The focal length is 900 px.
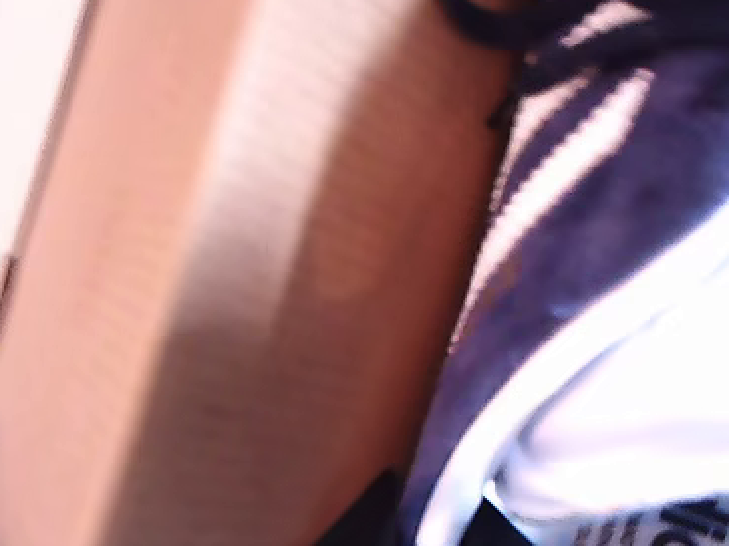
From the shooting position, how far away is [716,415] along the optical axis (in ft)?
0.319

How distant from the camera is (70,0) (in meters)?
0.296

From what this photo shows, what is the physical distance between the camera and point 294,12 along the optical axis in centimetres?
13.5

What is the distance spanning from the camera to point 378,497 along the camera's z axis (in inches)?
4.63

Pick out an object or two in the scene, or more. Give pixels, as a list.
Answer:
- large red cardboard shoebox (219, 284)

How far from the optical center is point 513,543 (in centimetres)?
10.2

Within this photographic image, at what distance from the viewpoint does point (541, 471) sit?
0.338ft

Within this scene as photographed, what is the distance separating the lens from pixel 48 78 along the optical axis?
299 mm

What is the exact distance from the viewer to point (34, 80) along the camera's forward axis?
0.977ft
